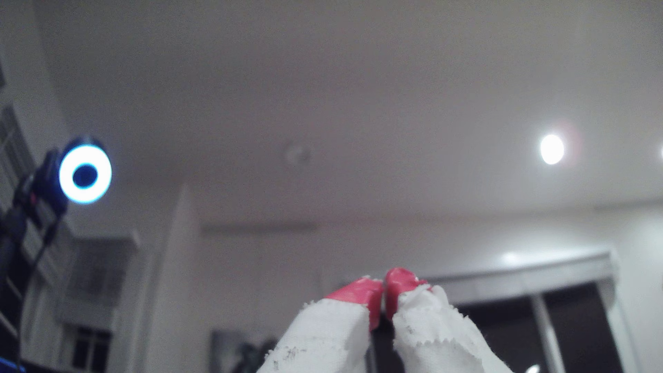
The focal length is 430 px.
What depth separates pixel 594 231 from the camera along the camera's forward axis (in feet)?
5.276

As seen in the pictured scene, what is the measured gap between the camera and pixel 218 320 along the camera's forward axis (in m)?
1.414

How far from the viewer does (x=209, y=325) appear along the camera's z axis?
4.602ft

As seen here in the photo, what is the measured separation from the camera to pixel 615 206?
1694 mm

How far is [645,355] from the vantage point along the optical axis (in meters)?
1.154

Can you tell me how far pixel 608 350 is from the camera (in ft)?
4.011

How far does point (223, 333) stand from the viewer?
1.379 metres
